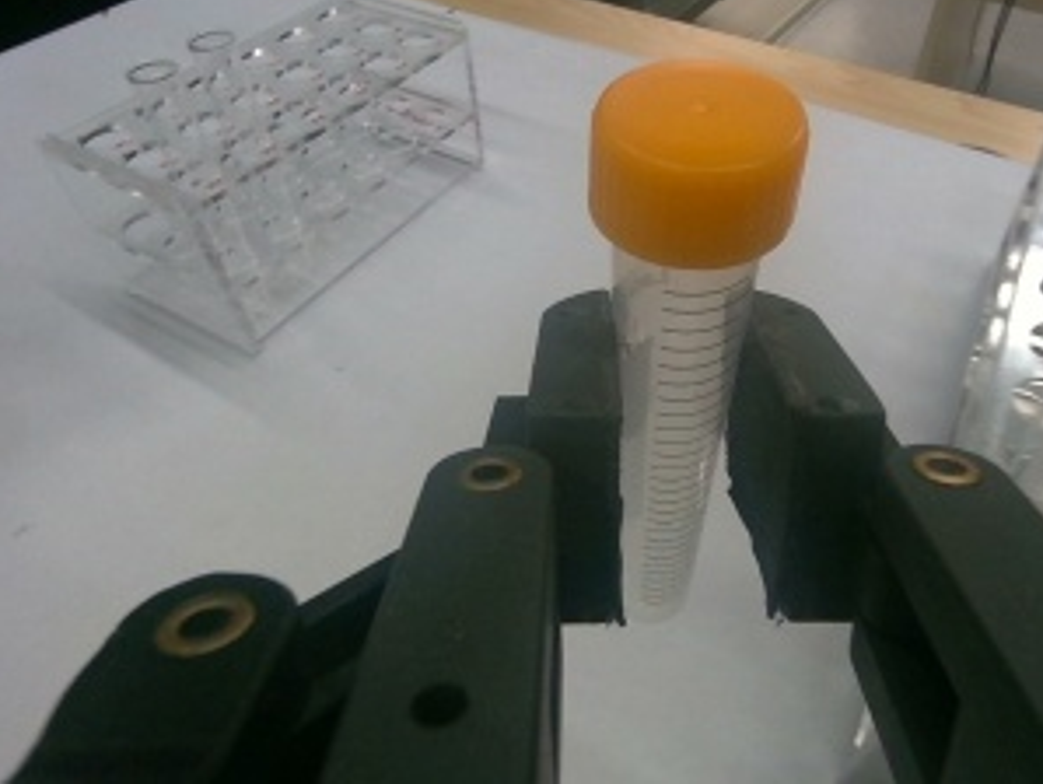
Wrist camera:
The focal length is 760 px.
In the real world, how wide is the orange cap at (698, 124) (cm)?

Somewhere near 1.7 centimetres.

